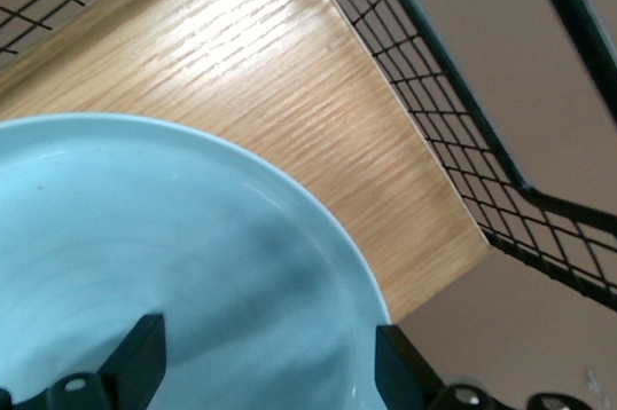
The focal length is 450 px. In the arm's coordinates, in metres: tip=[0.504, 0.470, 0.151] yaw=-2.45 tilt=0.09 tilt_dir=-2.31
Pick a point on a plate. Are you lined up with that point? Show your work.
Plate: at (81, 223)
Where the gripper would land: (276, 334)
Offset right in the picture ≈ -0.061 m
Offset up in the picture ≈ 0.047 m
Picture right, in the arm's axes = (cos(yaw), sin(yaw)) = (cos(-2.45), sin(-2.45)) = (-0.770, -0.638)
Picture up, in the arm's axes = (-sin(yaw), cos(yaw)) = (0.638, -0.770)
Move = offset right × picture right + offset up × picture up = -0.061 × (-0.770, -0.638) + 0.047 × (0.638, -0.770) = (0.077, 0.003) m
New position = tip + move = (0.504, 0.470) + (0.077, 0.003) = (0.581, 0.473) m
Distance to move = √(0.077² + 0.003²) = 0.077 m
Lined up (within 0.02 m)? 0.077 ≥ 0.02, so no
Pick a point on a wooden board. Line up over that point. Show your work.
Wooden board: at (227, 40)
Where the gripper would land: (276, 334)
Offset right in the picture ≈ -0.014 m
Offset up in the picture ≈ 0.105 m
Picture right, in the arm's axes = (cos(yaw), sin(yaw)) = (cos(-2.45), sin(-2.45)) = (-0.770, -0.638)
Picture up, in the arm's axes = (-sin(yaw), cos(yaw)) = (0.638, -0.770)
Move = offset right × picture right + offset up × picture up = -0.014 × (-0.770, -0.638) + 0.105 × (0.638, -0.770) = (0.078, -0.072) m
New position = tip + move = (0.504, 0.470) + (0.078, -0.072) = (0.582, 0.398) m
Distance to move = √(0.078² + (-0.072)²) = 0.106 m
Already lined up (within 0.02 m)? 0.106 ≥ 0.02, so no
